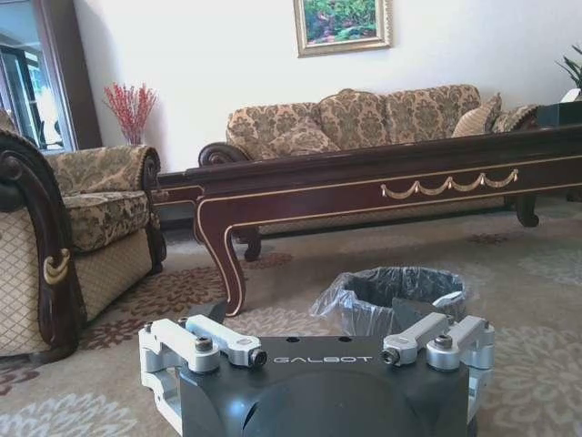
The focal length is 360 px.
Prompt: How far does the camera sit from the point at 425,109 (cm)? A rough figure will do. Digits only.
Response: 281

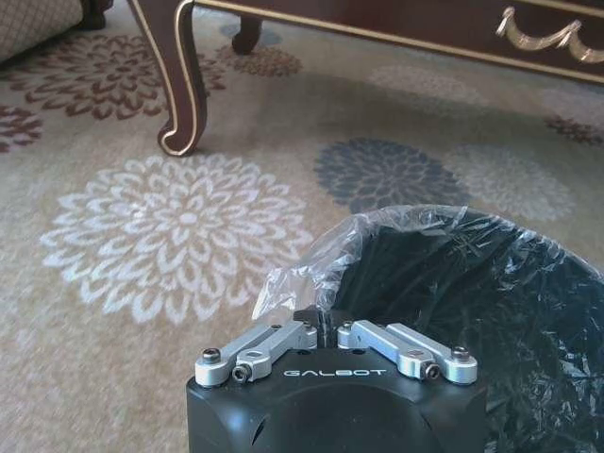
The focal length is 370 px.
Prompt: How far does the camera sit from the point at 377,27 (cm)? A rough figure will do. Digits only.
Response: 61

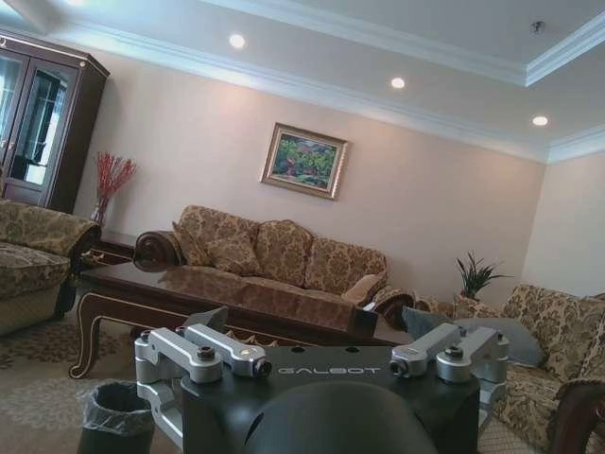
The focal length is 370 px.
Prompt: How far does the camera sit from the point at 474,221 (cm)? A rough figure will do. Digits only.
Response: 394

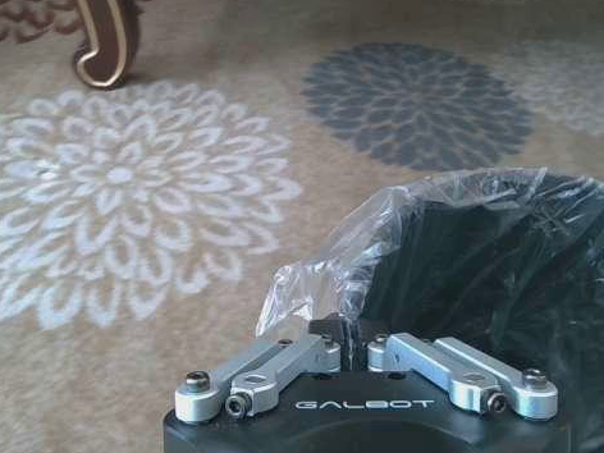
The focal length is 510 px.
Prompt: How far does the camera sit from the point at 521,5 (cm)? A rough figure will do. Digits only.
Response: 111

